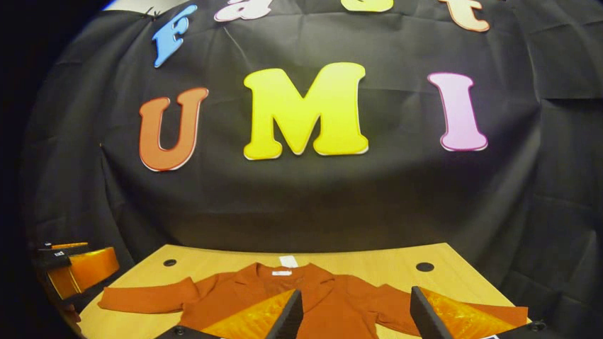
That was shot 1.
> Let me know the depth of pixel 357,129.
Approximately 62.7 cm.
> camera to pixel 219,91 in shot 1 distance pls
It's 68.7 cm away.
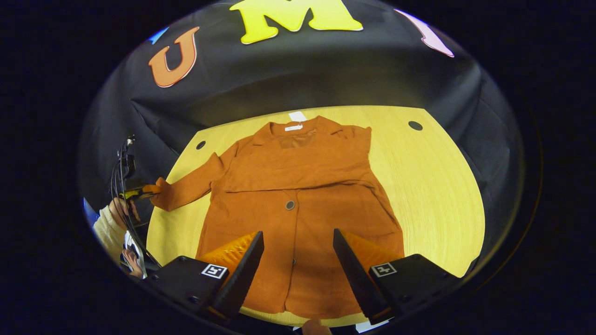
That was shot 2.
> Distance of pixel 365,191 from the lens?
I'd say 28.6 cm.
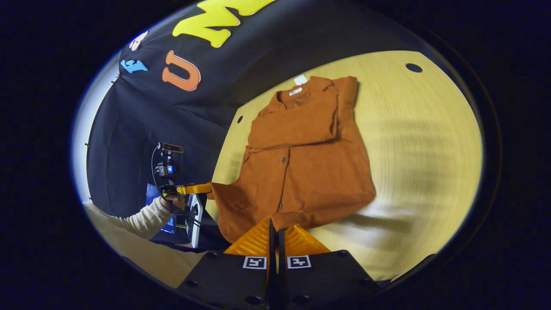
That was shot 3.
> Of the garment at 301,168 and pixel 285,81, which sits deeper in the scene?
Pixel 285,81, it's more distant.
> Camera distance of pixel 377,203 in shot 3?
16.9 cm, roughly.
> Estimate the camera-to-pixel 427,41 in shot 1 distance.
It's about 61.2 cm away.
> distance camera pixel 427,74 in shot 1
Somewhere near 61.0 cm.
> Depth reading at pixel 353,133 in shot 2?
I'd say 39.0 cm.
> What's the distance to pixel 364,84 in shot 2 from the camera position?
40.3 cm from the camera.
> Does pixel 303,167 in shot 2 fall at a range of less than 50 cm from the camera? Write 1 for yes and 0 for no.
1
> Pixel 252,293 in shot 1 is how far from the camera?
About 48.6 cm from the camera.
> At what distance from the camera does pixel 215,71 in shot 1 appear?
I'd estimate 69.0 cm.
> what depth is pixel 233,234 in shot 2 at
The camera is 28.3 cm from pixel 233,234 in shot 2.
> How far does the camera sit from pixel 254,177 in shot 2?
I'd say 35.4 cm.
